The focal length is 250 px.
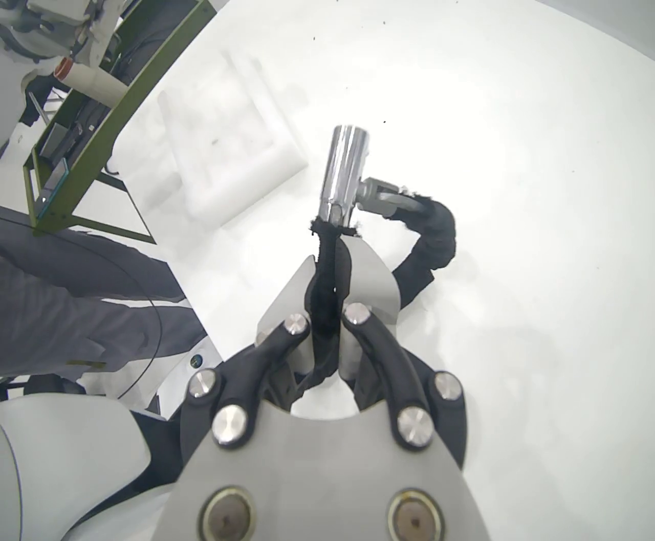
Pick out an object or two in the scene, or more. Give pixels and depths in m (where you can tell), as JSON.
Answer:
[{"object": "lock cylinder", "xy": [343, 174], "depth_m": 0.122}, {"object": "black cable", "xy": [434, 241]}]

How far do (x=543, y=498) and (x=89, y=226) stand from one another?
1.04 meters

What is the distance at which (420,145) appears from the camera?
0.905ft

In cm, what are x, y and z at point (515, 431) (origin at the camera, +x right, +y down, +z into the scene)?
(16.8, 15.1, 20.6)

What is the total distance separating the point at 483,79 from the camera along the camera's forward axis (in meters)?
0.26

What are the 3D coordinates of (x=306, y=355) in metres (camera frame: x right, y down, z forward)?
(-0.007, 0.034, 0.089)

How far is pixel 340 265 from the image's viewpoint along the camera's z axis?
12.0 centimetres

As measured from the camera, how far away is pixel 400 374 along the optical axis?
68mm

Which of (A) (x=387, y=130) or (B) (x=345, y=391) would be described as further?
(A) (x=387, y=130)

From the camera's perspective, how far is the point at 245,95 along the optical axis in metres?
0.35

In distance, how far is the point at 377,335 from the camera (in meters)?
0.08

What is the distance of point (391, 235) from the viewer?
0.887 feet

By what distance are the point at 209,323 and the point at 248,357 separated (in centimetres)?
29.9

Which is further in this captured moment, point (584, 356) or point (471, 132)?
point (471, 132)

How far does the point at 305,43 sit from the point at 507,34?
271mm

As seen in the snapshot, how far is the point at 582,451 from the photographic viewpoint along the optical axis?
18.5 cm

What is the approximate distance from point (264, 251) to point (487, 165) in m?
0.27

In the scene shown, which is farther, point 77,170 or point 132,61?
point 132,61
